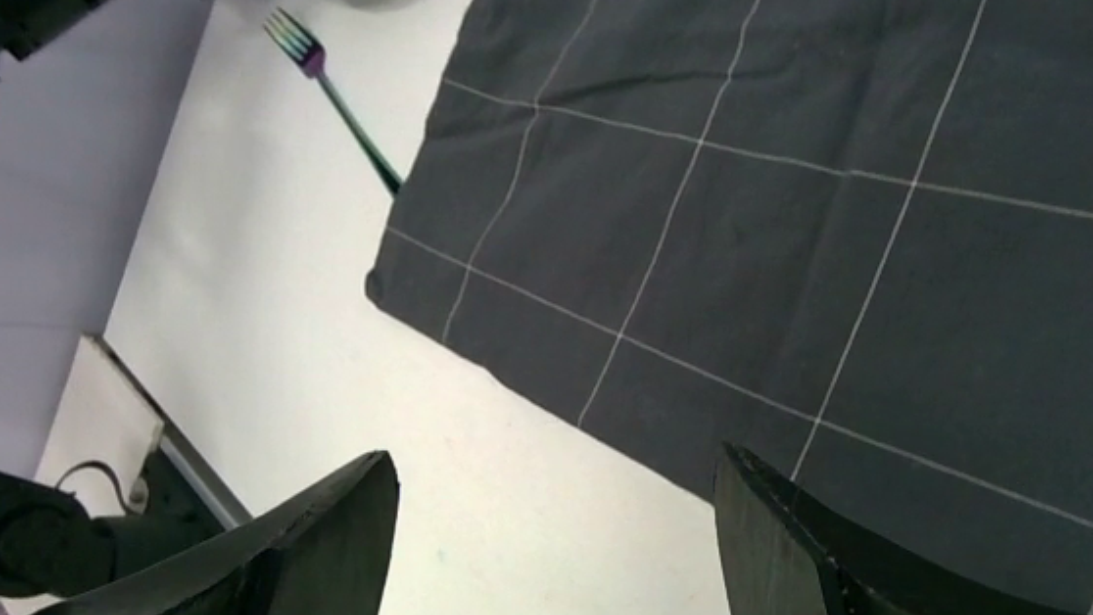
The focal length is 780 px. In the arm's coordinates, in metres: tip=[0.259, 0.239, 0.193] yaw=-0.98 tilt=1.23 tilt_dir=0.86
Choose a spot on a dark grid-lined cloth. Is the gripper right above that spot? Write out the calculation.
Dark grid-lined cloth: pixel (815, 177)
Spot straight below the gripper: (842, 511)
Gap right in the picture ≈ 0.006 m (measured parallel to the ground, though from here the point appears left of the landing spot)
Gap up in the picture ≈ 0.122 m
Picture right, in the arm's axes = (cos(yaw), sin(yaw)) = (cos(-0.98), sin(-0.98)) = (0.557, -0.830)
Picture up, in the arm's axes = (-sin(yaw), cos(yaw)) = (0.830, 0.557)
Move = gap right × picture right + gap up × picture up = 0.006 × (0.557, -0.830) + 0.122 × (0.830, 0.557) = (0.105, 0.063) m
Goal = tip + move = (0.259, 0.239) + (0.105, 0.063) = (0.364, 0.302) m
Length of the move = √(0.105² + 0.063²) = 0.122 m
Lined up (within 0.02 m)? 0.122 ≥ 0.02, so no
